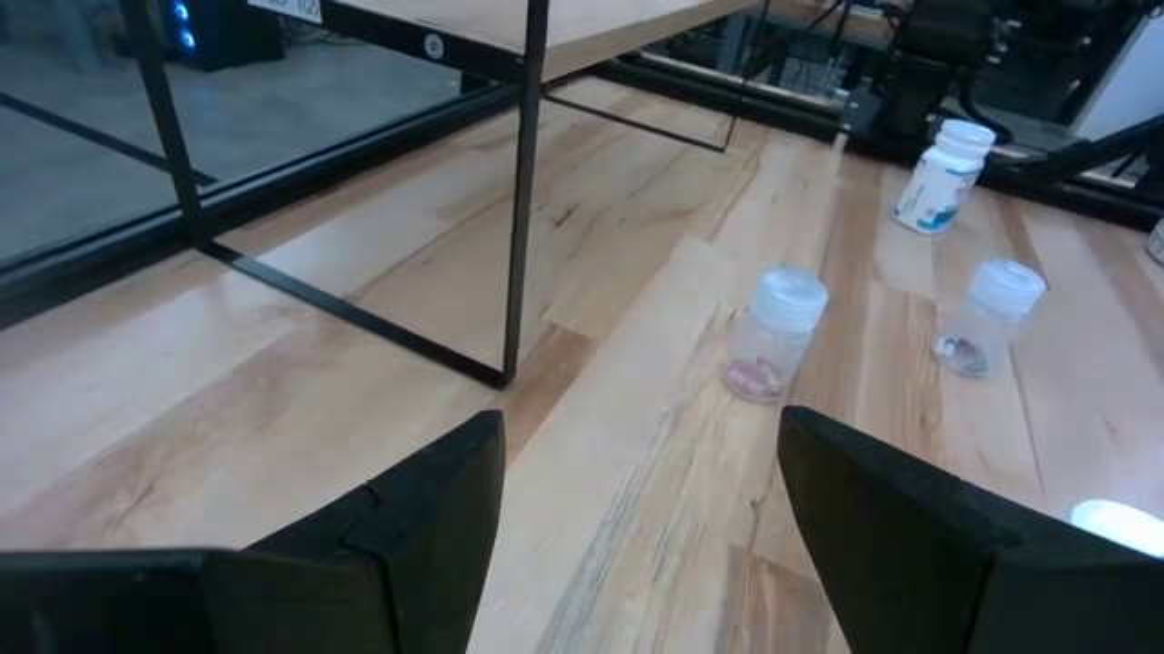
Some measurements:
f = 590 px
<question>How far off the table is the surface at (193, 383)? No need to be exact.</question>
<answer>Its height is 0 centimeters.</answer>
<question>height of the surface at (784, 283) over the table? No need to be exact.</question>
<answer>Its height is 6 centimeters.</answer>
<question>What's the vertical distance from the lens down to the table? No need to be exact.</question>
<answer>It's 19 centimeters up.</answer>
